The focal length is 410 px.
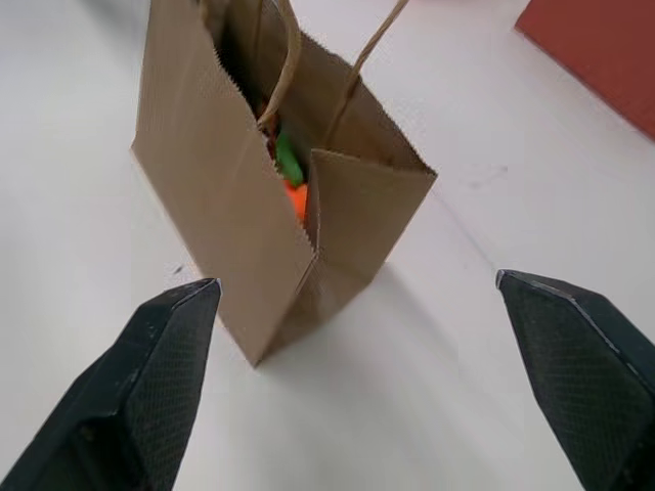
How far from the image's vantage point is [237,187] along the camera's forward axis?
0.204 meters

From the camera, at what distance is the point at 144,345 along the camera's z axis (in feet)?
0.214

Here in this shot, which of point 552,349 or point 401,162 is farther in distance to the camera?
point 401,162

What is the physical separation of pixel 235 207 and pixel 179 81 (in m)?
0.081

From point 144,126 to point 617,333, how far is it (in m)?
0.299

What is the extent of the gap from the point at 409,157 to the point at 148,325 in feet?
0.538

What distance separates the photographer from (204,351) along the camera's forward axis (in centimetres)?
9.2

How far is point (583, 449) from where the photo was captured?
0.232 feet

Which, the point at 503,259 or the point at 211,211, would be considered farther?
the point at 503,259

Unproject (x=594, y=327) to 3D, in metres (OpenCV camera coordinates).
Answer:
(0.046, 0.014, 0.067)

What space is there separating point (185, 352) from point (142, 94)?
0.249 meters

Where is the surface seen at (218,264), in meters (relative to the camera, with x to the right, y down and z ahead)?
(-0.065, 0.012, 0.254)

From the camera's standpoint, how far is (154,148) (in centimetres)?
28.5

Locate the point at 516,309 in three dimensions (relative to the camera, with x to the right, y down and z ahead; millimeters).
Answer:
(45, 15, 93)

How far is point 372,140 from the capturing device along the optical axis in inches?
8.58

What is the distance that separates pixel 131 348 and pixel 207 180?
176 millimetres

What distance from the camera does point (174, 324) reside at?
0.073 m

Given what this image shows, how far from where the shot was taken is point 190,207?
0.263 metres

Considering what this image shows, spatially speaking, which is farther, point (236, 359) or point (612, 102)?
point (612, 102)

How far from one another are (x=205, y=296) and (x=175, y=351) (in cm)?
1.9

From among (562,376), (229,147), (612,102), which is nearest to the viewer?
(562,376)

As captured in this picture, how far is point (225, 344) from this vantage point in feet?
0.867

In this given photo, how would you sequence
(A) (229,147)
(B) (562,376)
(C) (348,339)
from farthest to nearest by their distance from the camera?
(C) (348,339)
(A) (229,147)
(B) (562,376)
